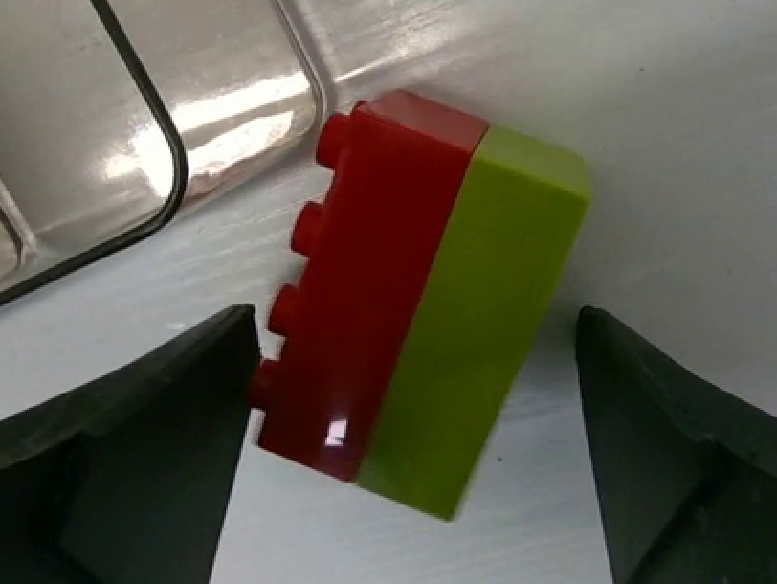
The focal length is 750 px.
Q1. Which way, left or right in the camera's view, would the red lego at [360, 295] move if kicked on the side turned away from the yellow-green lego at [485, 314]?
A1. right

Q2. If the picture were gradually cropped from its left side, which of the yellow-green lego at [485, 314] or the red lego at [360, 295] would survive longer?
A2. the yellow-green lego

